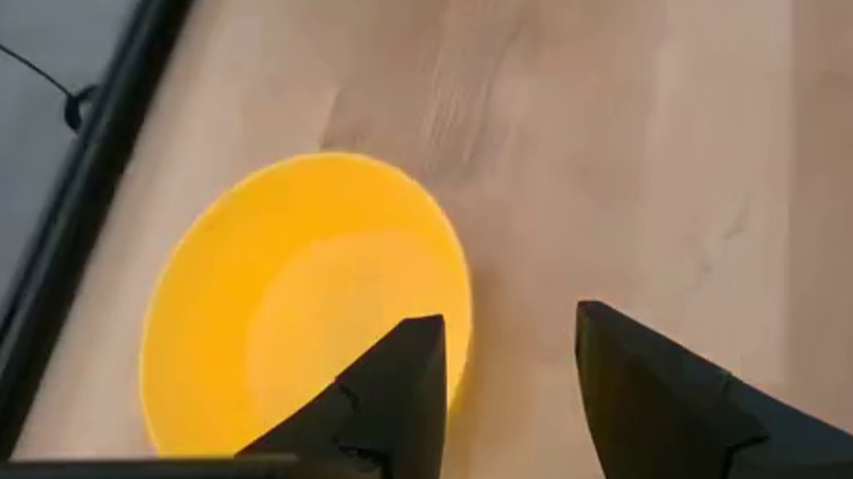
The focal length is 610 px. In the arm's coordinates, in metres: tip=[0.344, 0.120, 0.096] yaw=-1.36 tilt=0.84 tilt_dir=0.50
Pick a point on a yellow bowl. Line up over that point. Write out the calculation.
Yellow bowl: at (307, 304)
Spot straight below the gripper: (575, 405)
Offset right in the image ≈ -0.103 m
Offset up in the image ≈ 0.044 m
Image right, in the arm's axes = (cos(yaw), sin(yaw)) = (cos(-1.36), sin(-1.36)) = (0.209, -0.978)
Image up, in the arm's axes = (-sin(yaw), cos(yaw)) = (0.978, 0.209)
Move = offset right * image right + offset up * image up = -0.103 * (0.209, -0.978) + 0.044 * (0.978, 0.209) = (0.022, 0.110) m
New position = tip + move = (0.344, 0.120) + (0.022, 0.110) = (0.366, 0.230) m
Distance to move = sqrt(0.022^2 + 0.110^2) = 0.112 m
Lined up before the move (within 0.02 m)? 0.112 >= 0.02, so no
